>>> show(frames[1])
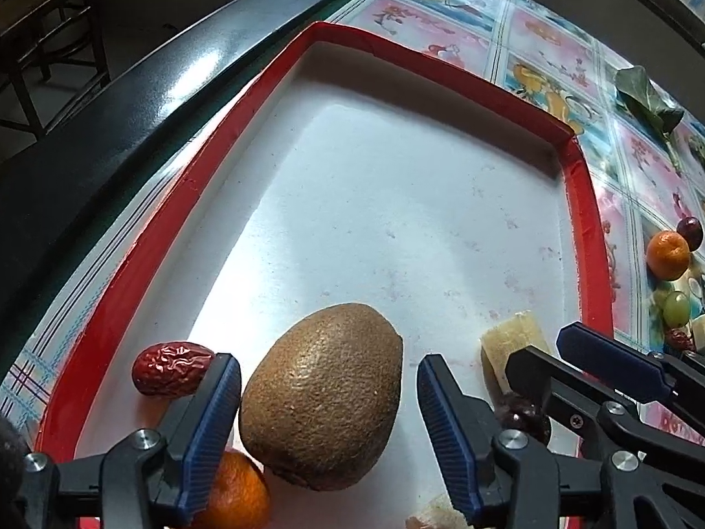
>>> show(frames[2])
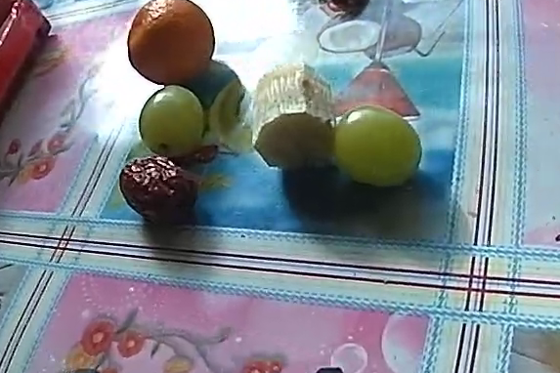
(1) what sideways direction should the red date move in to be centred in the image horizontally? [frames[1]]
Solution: right
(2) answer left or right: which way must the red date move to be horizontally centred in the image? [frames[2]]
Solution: right
